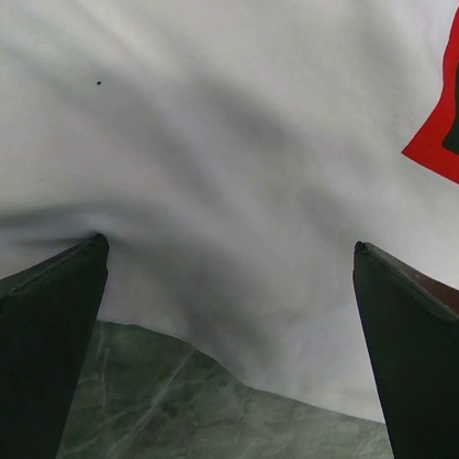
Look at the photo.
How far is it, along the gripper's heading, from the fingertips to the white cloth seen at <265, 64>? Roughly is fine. around 5 centimeters
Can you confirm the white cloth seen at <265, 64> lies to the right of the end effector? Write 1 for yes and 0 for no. 1
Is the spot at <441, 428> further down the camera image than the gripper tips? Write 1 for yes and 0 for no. 1
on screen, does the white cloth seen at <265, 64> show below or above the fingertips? above
